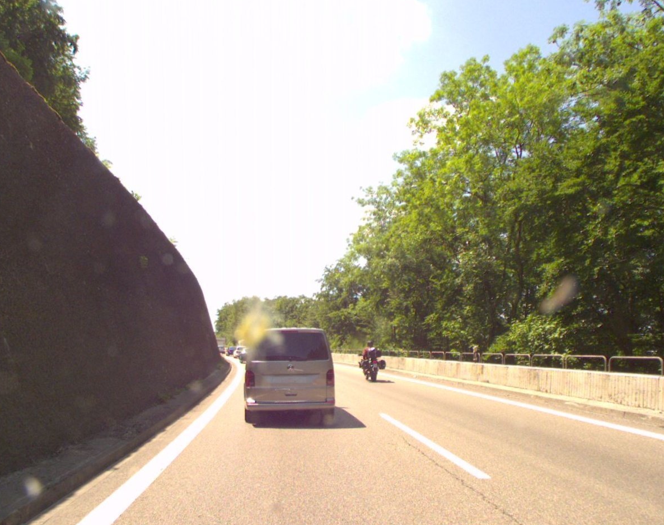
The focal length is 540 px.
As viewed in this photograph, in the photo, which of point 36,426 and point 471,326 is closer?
point 36,426

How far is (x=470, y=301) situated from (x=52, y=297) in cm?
3257

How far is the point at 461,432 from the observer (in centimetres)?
964

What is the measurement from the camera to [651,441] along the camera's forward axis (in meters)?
8.80

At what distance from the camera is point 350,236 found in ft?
189

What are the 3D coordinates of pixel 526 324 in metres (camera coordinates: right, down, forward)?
(9.47, 3.12, 27.79)

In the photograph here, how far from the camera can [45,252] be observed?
877cm

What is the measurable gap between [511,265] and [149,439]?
3395 centimetres

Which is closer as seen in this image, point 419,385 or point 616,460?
point 616,460

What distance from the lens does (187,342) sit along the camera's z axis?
2122 cm

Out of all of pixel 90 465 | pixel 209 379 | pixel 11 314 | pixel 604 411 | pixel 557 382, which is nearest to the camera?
pixel 90 465

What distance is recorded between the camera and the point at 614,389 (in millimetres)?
13429

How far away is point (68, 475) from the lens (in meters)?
5.61

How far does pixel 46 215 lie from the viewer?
9.38 meters

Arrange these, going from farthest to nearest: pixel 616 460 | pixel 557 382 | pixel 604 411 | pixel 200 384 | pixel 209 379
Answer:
1. pixel 209 379
2. pixel 200 384
3. pixel 557 382
4. pixel 604 411
5. pixel 616 460

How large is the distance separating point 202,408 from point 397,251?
32908 millimetres

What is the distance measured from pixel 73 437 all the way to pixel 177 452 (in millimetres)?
1560

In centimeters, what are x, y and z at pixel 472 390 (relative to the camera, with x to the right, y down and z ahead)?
(465, 432, 1843)

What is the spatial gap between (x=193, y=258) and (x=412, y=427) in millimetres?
25597

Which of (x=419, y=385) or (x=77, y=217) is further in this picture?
(x=419, y=385)

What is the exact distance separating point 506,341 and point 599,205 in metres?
10.6

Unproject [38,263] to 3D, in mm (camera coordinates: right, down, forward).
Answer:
(-4717, 6, 8362)

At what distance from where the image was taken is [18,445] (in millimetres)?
5841
